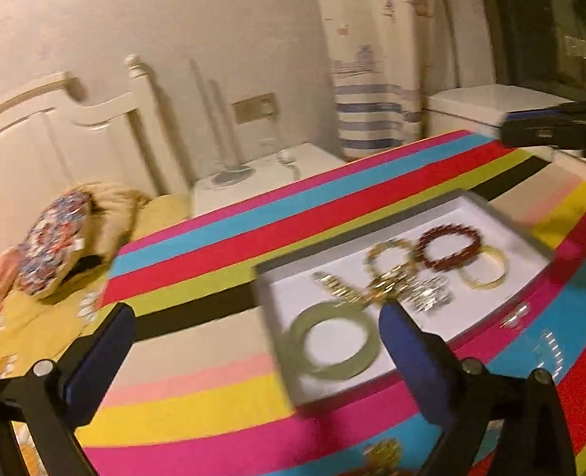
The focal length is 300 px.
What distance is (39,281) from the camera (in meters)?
0.606

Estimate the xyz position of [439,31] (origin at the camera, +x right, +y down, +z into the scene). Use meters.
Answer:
(0.442, -0.570, 0.611)

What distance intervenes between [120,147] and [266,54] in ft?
2.193

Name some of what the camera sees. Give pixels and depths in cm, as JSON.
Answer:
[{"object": "striped worktop", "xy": [211, 410], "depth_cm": 21.5}]

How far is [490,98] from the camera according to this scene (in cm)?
58.8

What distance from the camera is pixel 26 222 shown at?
0.909 meters

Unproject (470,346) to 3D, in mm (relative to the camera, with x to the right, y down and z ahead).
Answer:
(156, 94, 210)

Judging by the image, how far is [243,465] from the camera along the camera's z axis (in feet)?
0.562

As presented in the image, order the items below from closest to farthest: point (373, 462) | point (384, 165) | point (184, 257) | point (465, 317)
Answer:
point (373, 462) < point (465, 317) < point (184, 257) < point (384, 165)

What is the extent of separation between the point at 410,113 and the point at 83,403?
2.733 ft

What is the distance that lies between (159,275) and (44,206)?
1.010 metres

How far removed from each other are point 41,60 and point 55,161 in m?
0.441

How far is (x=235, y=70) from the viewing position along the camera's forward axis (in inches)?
38.51

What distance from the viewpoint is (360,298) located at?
28.2 cm

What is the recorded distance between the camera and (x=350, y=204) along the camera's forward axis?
1.446 ft

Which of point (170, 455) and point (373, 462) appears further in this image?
point (170, 455)

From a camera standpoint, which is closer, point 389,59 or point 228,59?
point 389,59

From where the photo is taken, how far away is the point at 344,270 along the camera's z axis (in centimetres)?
32.6
